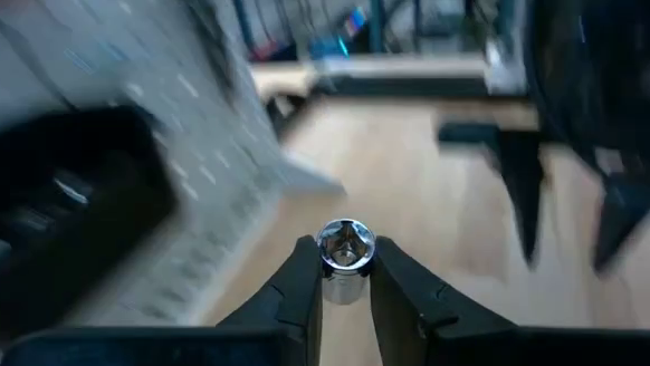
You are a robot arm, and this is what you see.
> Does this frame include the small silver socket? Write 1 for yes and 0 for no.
1
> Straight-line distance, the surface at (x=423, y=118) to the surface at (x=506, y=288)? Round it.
~0.31 m
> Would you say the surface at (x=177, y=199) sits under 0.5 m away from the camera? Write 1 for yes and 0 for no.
1
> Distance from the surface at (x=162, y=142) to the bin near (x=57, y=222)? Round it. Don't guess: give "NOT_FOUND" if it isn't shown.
~0.10 m
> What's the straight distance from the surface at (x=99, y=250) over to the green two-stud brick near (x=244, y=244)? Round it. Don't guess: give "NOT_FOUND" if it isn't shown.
NOT_FOUND
